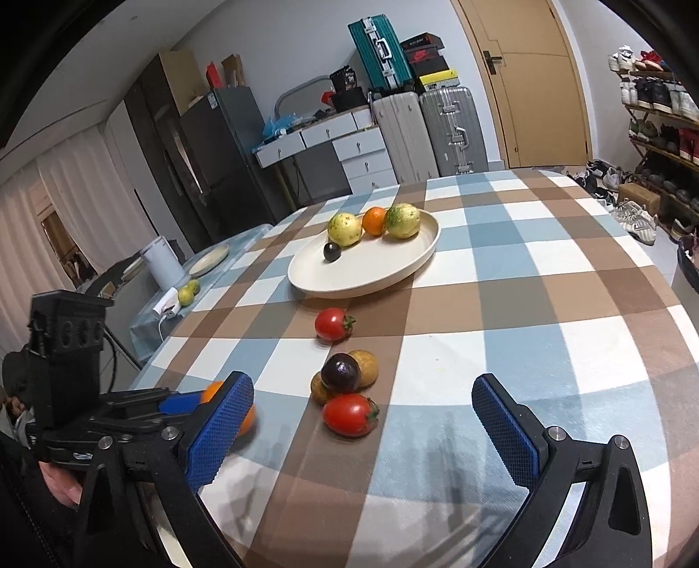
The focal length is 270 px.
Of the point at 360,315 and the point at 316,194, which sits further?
the point at 316,194

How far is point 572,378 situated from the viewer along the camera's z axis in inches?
5.19

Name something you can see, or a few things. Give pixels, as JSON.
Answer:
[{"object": "orange", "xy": [248, 419]}]

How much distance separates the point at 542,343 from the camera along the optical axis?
0.162 meters

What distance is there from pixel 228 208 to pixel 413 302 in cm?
242.4

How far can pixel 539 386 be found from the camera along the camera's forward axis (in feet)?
0.458

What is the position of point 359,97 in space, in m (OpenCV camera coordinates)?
(-0.013, -1.389, 1.428)

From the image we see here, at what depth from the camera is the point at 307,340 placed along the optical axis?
0.839ft

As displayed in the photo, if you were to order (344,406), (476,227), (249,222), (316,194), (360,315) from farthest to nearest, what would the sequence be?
(316,194), (249,222), (476,227), (360,315), (344,406)

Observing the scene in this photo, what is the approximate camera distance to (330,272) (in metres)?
0.340

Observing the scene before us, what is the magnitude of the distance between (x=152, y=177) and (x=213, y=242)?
3.730ft

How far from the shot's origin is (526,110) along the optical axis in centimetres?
143.7

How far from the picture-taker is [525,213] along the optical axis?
12.21 inches

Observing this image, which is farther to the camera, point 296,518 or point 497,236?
point 497,236

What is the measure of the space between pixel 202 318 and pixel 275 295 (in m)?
0.151

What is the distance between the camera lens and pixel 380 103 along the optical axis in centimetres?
137.4

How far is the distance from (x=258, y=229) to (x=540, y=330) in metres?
1.129

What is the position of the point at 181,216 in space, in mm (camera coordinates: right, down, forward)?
(-2000, -948, 2371)
